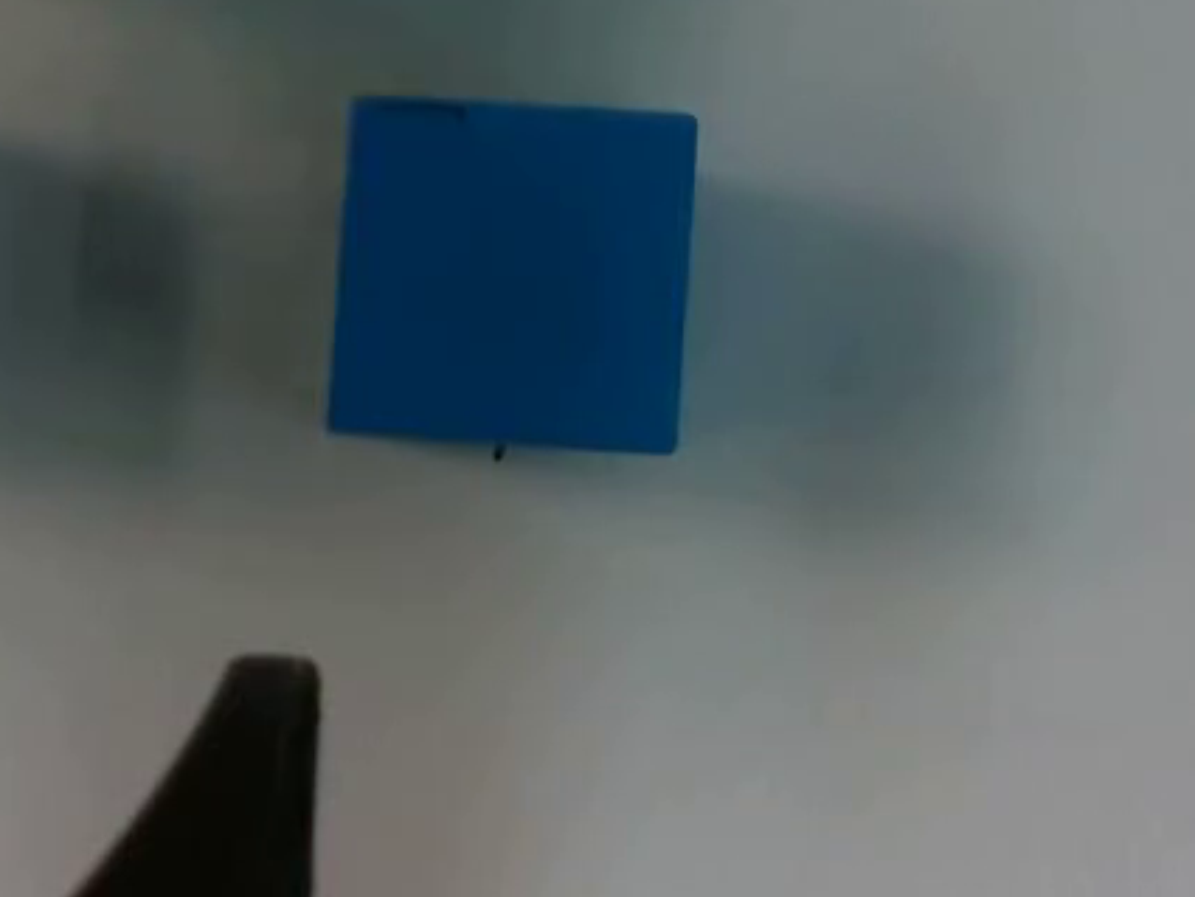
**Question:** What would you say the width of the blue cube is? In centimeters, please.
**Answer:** Around 4.9 centimeters, I'd say.

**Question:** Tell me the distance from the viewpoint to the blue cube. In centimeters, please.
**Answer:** The camera is 24.4 centimeters from the blue cube.

